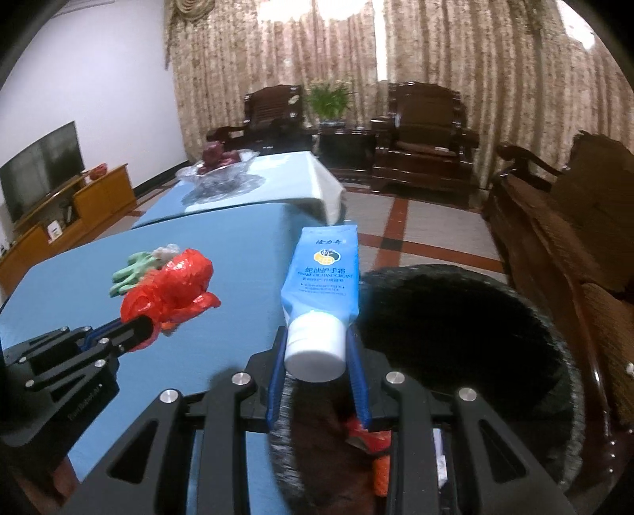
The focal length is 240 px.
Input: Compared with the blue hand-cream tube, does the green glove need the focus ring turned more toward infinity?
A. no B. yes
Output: B.
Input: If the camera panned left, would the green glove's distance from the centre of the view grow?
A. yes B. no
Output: B.
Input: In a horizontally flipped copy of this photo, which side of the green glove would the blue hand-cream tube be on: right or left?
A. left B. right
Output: A.
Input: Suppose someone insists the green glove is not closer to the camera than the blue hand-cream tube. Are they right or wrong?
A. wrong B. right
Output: B.
